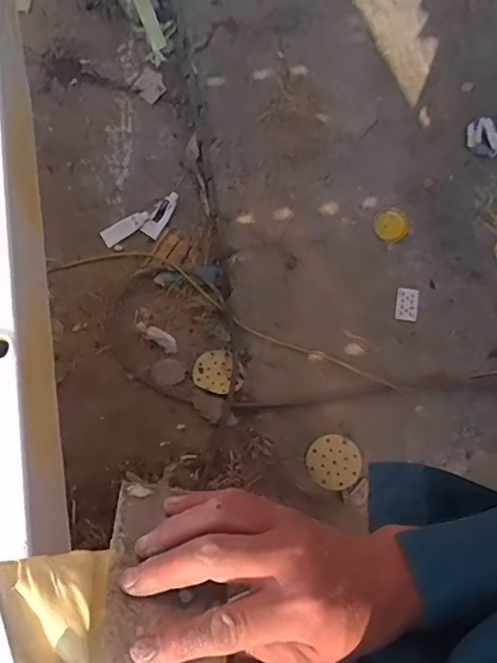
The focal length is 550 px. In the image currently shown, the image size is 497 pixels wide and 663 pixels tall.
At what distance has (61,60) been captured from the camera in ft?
5.971

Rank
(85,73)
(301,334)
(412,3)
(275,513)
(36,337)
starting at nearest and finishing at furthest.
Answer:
(275,513) < (36,337) < (301,334) < (412,3) < (85,73)

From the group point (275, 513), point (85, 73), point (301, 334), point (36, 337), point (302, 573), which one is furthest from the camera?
point (85, 73)

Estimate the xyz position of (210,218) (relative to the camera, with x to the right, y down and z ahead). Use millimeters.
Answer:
(-113, -325, 1629)

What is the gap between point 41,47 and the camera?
1.896m

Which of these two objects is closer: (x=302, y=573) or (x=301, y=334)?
(x=302, y=573)

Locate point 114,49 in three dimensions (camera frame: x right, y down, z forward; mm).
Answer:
(-442, -919, 1863)

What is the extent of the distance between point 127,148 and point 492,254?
112.1 cm

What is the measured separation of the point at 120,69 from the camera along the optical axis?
1.838m

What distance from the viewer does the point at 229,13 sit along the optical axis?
1674mm

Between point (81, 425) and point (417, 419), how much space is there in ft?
2.946

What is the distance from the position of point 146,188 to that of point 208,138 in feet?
0.783

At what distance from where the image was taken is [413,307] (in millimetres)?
1493

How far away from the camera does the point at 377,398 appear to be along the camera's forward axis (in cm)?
146.0

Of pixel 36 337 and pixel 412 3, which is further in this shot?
pixel 412 3

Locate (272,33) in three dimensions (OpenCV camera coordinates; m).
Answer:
(0.064, -0.847, 1.654)

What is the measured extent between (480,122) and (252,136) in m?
0.602

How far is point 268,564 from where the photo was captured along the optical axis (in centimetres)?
30.7

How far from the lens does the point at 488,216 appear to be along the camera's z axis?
4.994 feet

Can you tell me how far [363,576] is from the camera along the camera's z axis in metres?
0.329

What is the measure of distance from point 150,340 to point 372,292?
0.621m

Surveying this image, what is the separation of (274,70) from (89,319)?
2.860 feet

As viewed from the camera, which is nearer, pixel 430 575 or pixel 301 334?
pixel 430 575
